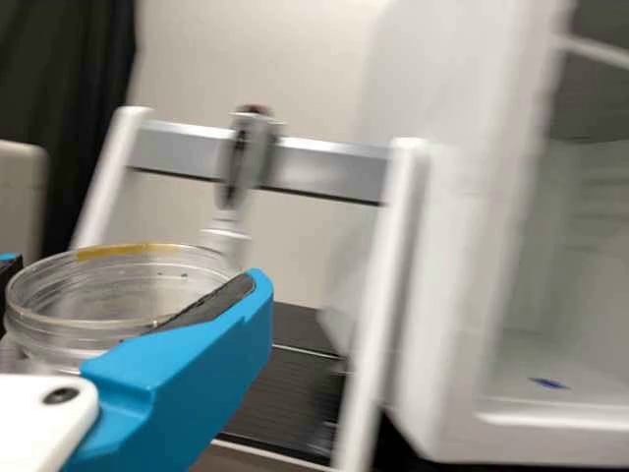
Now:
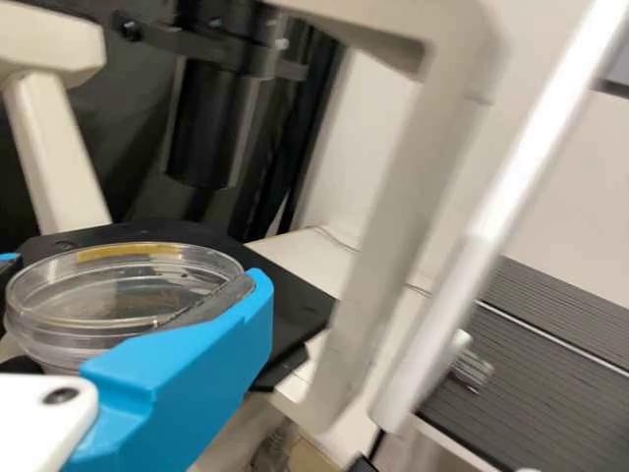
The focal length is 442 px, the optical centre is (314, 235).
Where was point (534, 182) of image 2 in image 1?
[99, 223]
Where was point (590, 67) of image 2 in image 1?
[118, 152]
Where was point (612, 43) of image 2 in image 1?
[128, 137]
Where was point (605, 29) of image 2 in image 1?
[123, 129]
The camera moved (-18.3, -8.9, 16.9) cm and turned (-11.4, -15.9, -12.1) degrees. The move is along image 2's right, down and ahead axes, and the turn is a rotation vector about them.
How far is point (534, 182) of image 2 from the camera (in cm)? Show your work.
Same point in image 1: (99, 223)
Lens distortion: small
With the camera's turn undone = (99, 223) rotated by (11.4, 15.9, 12.1) degrees = (246, 108)
Shift in x = 246 - 534 = -288 px
Pixels from centre = 246 - 314 = -68 px
Depth = (focal length * move right - pixels from centre * move ahead) / shift = (442 * (-18.3) - (-68) * 16.9) / (-288) = (-8088.6 - (-1149.2)) / (-288) = -6939.4 / (-288) = 24.1 cm
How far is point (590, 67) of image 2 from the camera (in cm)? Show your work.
Same point in image 1: (118, 152)
Lens distortion: small
With the camera's turn undone = (118, 152) rotated by (11.4, 15.9, 12.1) degrees = (274, 39)
Shift in x = 274 - 590 = -316 px
Pixels from centre = 274 - 314 = -40 px
Depth = (focal length * move right - pixels from centre * move ahead) / shift = (442 * (-18.3) - (-40) * 16.9) / (-316) = (-8088.6 - (-676)) / (-316) = -7412.6 / (-316) = 23.5 cm
